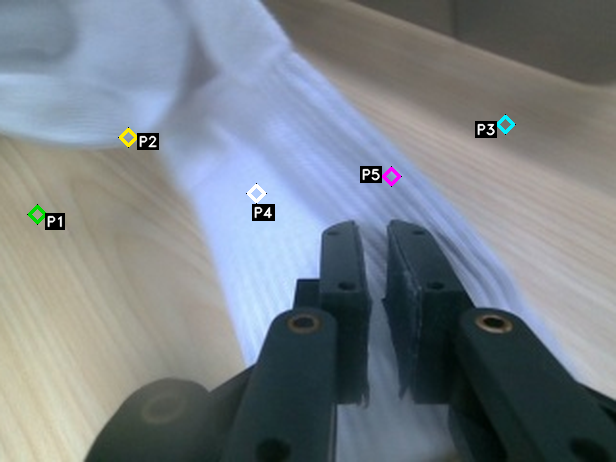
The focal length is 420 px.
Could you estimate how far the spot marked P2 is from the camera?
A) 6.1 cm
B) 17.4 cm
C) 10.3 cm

B

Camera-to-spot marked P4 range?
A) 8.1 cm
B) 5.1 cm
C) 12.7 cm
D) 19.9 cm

C

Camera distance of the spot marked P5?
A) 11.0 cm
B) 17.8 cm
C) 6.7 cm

A

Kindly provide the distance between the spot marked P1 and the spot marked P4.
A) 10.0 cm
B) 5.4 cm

A

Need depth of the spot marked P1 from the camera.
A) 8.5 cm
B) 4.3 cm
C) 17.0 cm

C

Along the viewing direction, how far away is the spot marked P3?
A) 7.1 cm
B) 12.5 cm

B

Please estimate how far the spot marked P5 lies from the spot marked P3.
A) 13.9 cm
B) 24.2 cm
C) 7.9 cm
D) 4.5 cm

D

